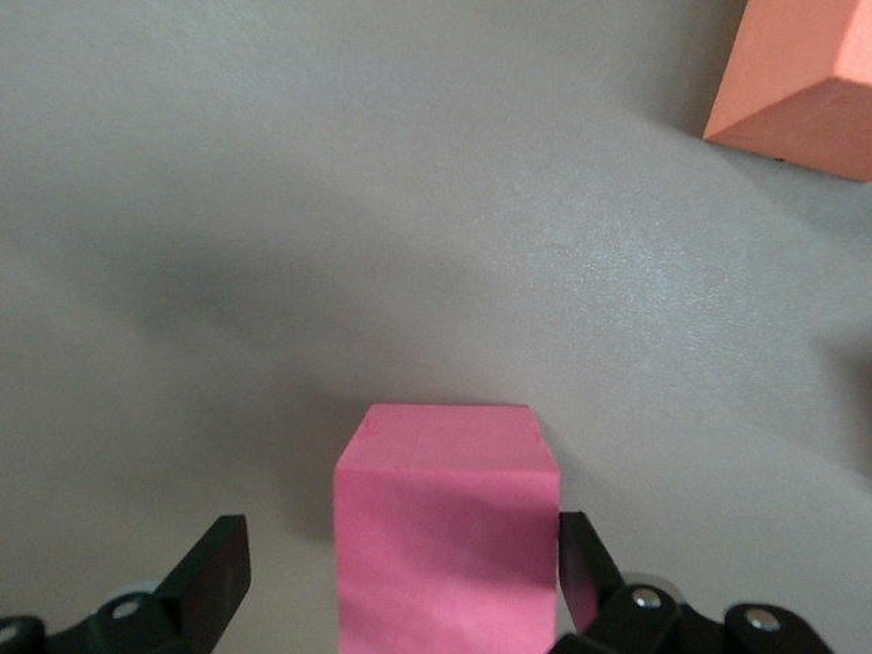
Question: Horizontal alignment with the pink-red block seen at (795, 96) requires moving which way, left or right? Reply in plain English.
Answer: To center on the pink-red block seen at (795, 96), the arm must translate right.

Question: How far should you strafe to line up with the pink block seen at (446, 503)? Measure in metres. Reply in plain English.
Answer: Compared with the fingertips, the pink block seen at (446, 503) sits off to the side by 0.012 metres to the right.

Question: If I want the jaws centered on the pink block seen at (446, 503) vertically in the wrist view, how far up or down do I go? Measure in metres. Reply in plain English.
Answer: In the end effector frame, the vertical misalignment between the approach axis and the pink block seen at (446, 503) is 0.020 metres up.

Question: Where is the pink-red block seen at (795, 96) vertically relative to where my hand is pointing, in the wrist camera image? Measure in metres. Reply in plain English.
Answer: In tool coordinates, the vertical delta from the gripper's pointing axis to the pink-red block seen at (795, 96) is 0.122 metres up.

